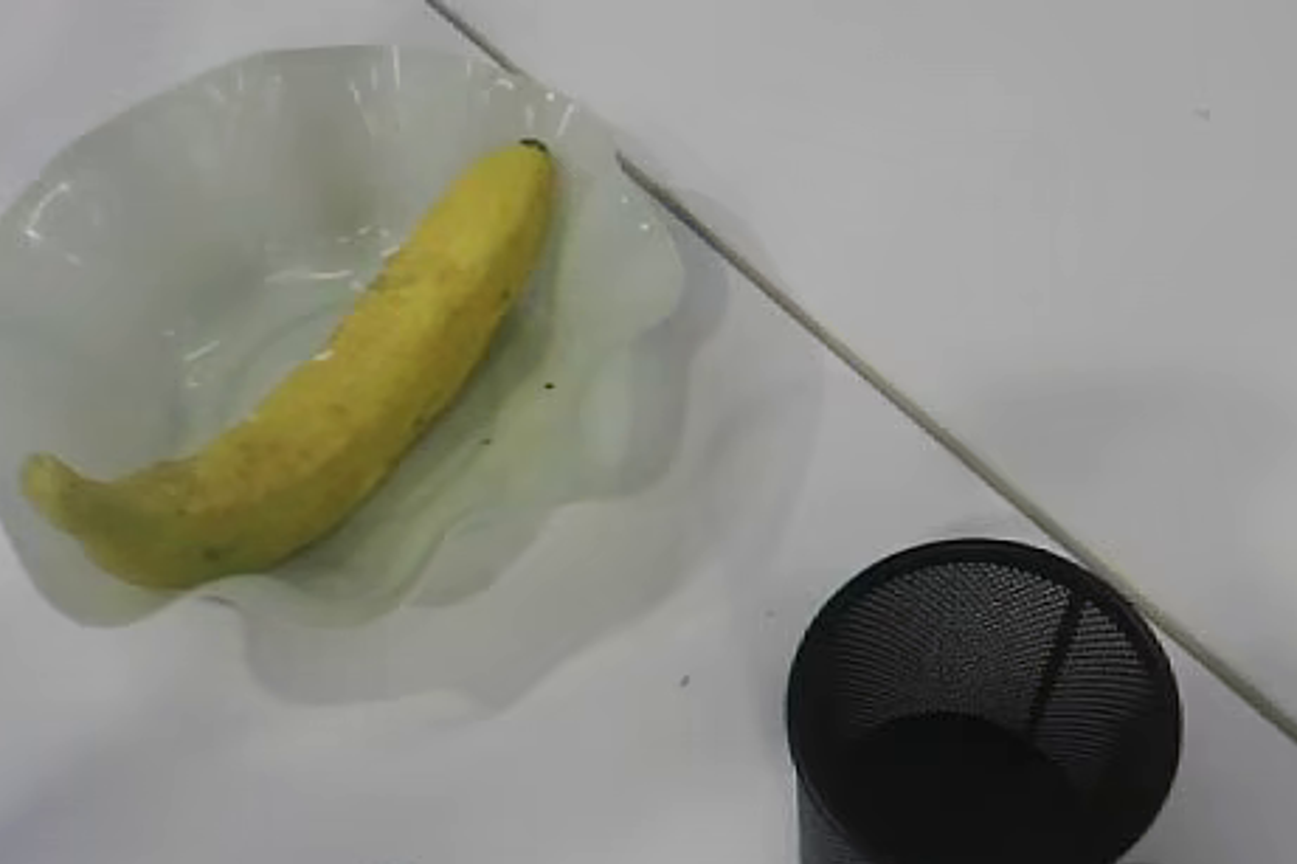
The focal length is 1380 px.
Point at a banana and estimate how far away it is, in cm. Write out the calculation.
Location: (313, 395)
Opposite edges: (89, 556), (539, 257)
Apparent size = √((539 - 89)² + (556 - 257)²) = 540 px
True size ≈ 16.9 cm
Depth = focal length · true size / apparent size = 1380 · 16.9 / 540 = 43.2 cm
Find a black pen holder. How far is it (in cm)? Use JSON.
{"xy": [986, 764], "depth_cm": 38.8}
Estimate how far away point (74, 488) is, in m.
0.350
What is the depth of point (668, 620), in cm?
42.3
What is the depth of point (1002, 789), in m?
0.384
